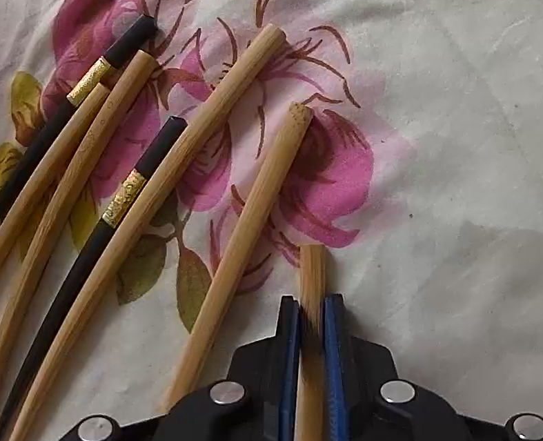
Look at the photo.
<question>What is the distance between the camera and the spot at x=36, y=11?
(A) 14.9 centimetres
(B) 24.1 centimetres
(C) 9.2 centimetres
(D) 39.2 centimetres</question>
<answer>A</answer>
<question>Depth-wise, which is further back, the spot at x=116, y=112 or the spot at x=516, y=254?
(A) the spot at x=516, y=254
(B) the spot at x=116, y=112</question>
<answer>B</answer>
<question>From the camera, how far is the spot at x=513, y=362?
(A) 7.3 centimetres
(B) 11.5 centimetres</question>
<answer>B</answer>
